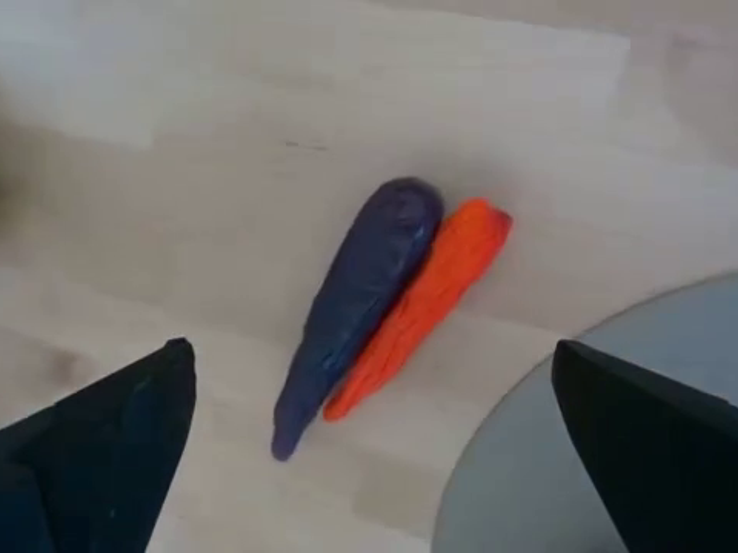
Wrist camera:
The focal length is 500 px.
In camera coordinates, the surface at (618, 232) has a depth of twenty-four centimetres.
From the surface at (560, 254) to the surface at (280, 221) it is fifteen centimetres.
Looking at the surface at (446, 519) and the surface at (560, 254), what sits nearer the lens is the surface at (560, 254).
The surface at (332, 79) sits twenty-six centimetres from the camera.
The direct distance between the surface at (332, 79) and the surface at (446, 519) works out to twenty-five centimetres.
Measured from the camera, the surface at (458, 154) is twenty-five centimetres away.
